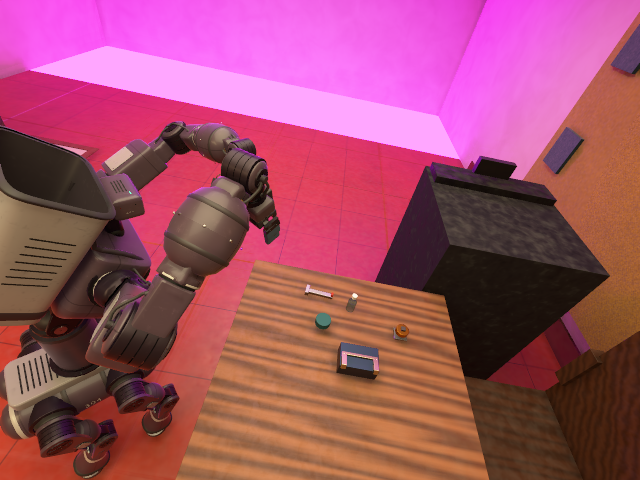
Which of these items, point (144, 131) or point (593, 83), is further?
point (144, 131)

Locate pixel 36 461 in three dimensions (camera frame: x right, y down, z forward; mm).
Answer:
(-1249, 976, 1377)

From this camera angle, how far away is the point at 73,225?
0.71m

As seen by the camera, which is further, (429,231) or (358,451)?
(429,231)

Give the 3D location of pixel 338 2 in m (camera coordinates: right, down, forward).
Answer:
(0.290, -3.725, 4.904)

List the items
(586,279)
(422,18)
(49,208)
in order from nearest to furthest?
(49,208)
(586,279)
(422,18)

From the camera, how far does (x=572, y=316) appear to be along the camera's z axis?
2.01m

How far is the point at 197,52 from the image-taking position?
5.58 metres

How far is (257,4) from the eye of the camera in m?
5.03

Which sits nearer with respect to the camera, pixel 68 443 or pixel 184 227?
pixel 184 227

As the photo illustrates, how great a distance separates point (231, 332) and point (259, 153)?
9.587ft

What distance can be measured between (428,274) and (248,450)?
100.5 cm

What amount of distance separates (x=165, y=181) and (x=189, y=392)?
6.794ft

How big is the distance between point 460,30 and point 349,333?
5.68m

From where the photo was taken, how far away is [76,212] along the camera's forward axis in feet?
2.28

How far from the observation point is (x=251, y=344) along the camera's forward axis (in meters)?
1.14

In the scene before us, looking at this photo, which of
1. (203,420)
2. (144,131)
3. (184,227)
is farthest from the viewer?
(144,131)

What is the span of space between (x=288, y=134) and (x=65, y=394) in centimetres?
371.7

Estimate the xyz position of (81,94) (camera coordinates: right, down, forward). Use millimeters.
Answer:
(-3104, -1894, 4069)

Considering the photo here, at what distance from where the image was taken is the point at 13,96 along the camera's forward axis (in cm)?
373.2

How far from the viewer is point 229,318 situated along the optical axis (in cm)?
204.8

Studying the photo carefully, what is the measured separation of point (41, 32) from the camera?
4418 mm

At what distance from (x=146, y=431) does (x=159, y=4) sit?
6329 millimetres
